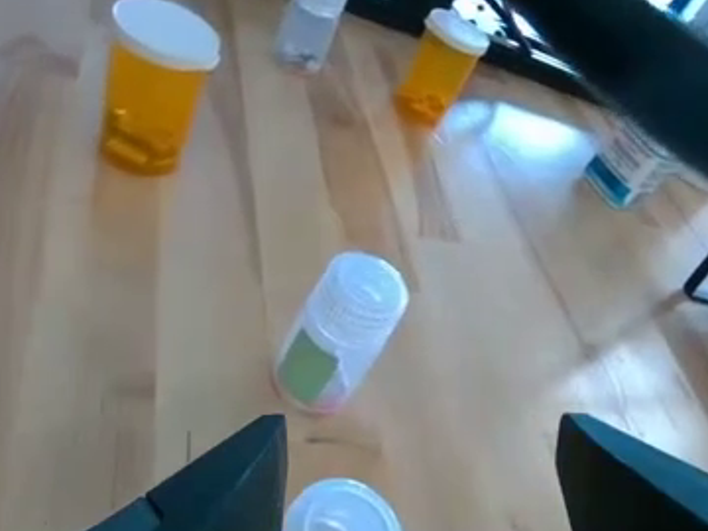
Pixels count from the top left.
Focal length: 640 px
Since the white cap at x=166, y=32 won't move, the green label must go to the left in the image to meet it.
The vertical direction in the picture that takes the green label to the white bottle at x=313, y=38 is up.
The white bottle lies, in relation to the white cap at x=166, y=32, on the right side of it in the image.
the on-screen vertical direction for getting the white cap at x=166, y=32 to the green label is down
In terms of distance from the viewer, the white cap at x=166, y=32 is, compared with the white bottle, closer.
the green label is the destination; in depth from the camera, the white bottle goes closer
